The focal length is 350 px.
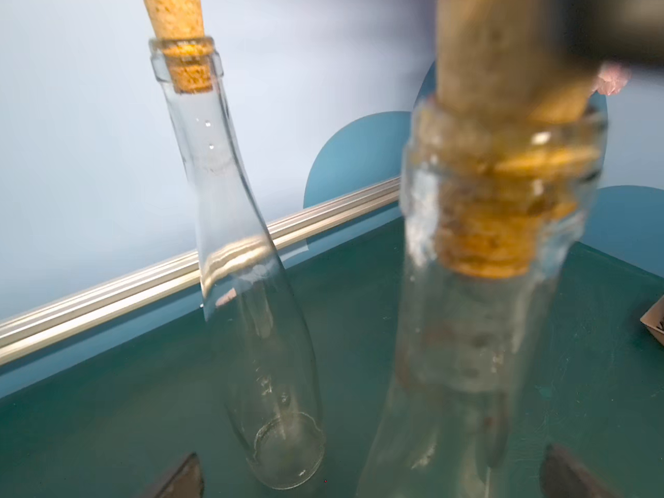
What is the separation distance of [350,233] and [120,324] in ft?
1.18

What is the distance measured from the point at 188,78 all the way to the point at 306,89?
14.45 inches

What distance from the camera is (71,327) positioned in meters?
0.41

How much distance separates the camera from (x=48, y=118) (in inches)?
14.60

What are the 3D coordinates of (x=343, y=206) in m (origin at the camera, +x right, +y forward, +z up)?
(0.022, 0.568, 0.062)

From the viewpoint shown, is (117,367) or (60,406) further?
(117,367)

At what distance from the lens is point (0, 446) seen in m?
0.37

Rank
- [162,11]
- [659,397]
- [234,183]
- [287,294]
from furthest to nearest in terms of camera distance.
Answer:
1. [659,397]
2. [287,294]
3. [234,183]
4. [162,11]

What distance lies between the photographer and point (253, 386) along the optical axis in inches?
9.10

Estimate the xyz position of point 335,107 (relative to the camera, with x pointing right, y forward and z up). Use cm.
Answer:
(0.8, 53.7, 20.1)

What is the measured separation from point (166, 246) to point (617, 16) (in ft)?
1.65

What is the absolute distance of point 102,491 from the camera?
0.32m

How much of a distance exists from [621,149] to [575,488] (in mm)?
667

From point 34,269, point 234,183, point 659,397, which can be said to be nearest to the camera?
point 234,183

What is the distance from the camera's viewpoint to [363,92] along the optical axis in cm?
55.4

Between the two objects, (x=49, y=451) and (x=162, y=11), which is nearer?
(x=162, y=11)

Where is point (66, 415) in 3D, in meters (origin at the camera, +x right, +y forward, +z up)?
(-0.276, 0.394, -0.164)

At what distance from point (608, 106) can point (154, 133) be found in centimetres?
67.4

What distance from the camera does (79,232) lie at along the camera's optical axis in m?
0.42

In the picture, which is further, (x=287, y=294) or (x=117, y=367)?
(x=117, y=367)

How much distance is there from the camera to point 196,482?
9.1 centimetres

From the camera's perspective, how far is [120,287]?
0.43 m

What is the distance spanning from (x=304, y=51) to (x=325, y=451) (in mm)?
453
